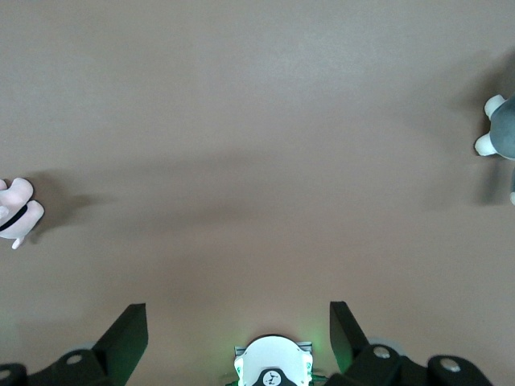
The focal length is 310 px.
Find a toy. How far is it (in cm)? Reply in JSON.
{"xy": [20, 213], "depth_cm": 60.1}
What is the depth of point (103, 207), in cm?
64.7
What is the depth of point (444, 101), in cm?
57.6
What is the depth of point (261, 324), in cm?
72.7
